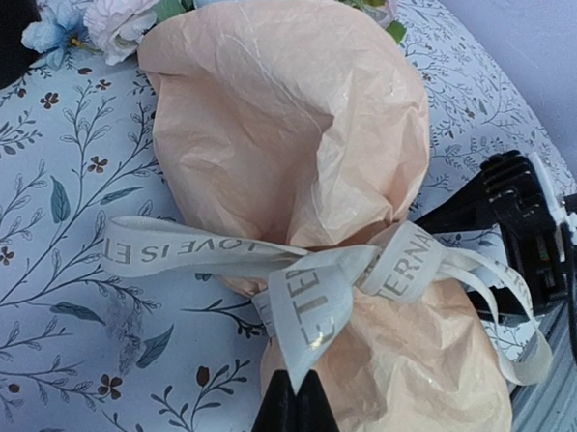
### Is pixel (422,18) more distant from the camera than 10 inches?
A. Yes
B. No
A

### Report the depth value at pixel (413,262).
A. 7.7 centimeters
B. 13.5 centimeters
B

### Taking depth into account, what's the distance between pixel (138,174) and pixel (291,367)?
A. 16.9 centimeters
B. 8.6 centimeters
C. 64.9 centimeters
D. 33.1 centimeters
A

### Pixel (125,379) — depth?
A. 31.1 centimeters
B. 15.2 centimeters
B

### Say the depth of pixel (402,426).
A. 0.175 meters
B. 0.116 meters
B

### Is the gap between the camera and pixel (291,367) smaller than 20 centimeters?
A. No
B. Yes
B

